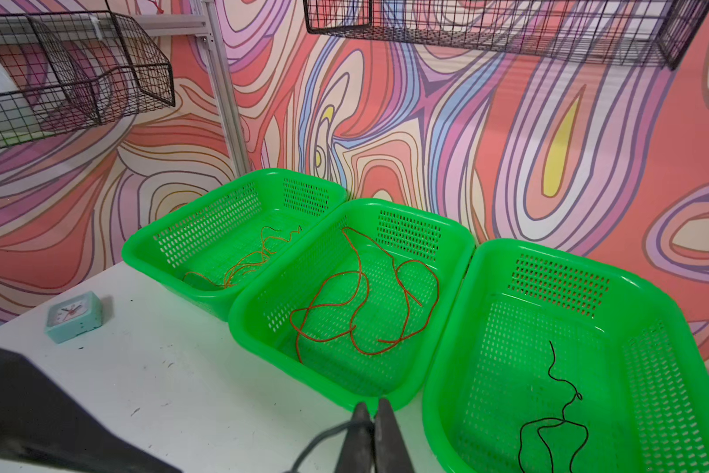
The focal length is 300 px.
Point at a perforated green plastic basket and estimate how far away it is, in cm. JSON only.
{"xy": [659, 454], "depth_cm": 31.8}
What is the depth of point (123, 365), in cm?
43.4
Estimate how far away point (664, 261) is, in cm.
42.8
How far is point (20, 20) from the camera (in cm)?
43.2
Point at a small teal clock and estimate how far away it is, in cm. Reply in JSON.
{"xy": [75, 316], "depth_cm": 46.4}
